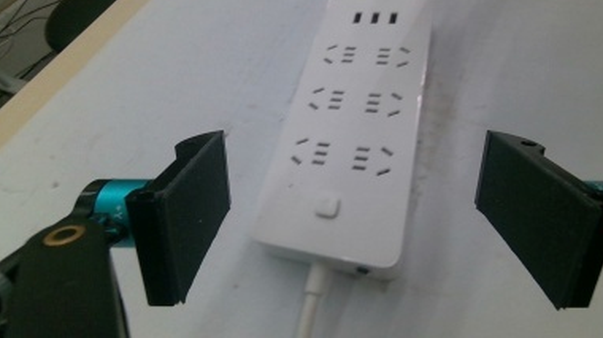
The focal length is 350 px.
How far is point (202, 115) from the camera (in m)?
0.292
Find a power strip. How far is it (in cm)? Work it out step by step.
Position in the image: (351, 124)
Opposite edges: (288, 109), (417, 140)
Span in the image = √((417 − 288)² + (140 − 109)²) = 133 px
True span ≈ 8.8 cm
Distance = focal length × true span / span in the image = 350 × 8.8 / 133 = 23.2 cm
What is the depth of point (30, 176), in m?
0.292
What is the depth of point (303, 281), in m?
0.204
